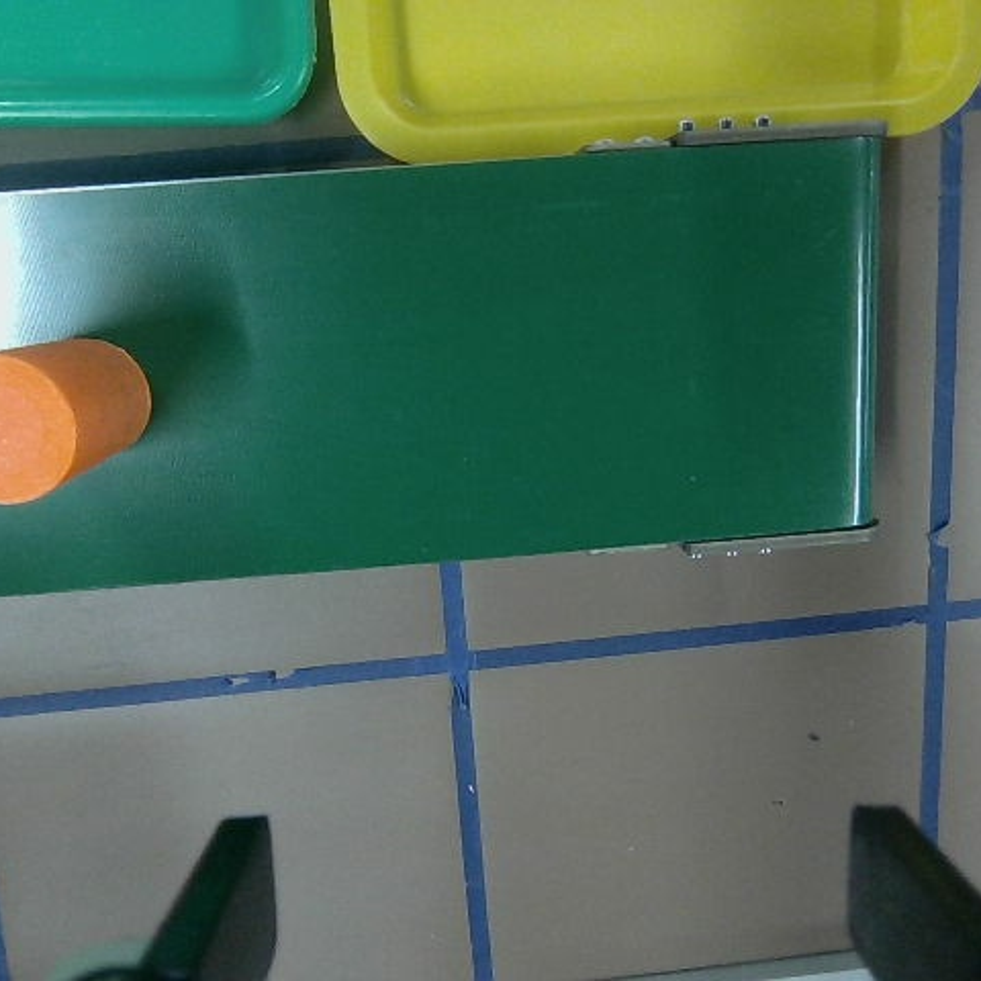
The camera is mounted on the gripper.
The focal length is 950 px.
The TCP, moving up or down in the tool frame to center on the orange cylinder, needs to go 6.7 cm up.
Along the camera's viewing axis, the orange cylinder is 27.6 cm out.
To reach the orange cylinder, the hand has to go left.
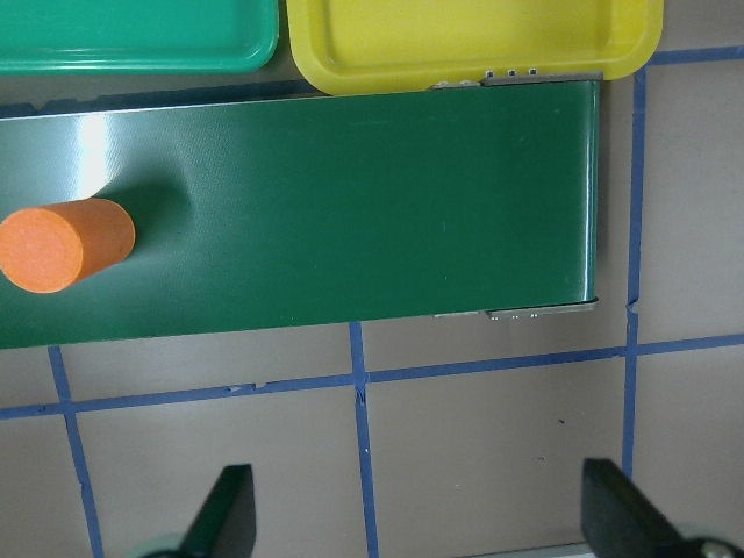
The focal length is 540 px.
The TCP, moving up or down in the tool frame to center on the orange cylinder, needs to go 6.4 cm up.
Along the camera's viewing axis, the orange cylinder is 27.8 cm out.
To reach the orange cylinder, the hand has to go left.
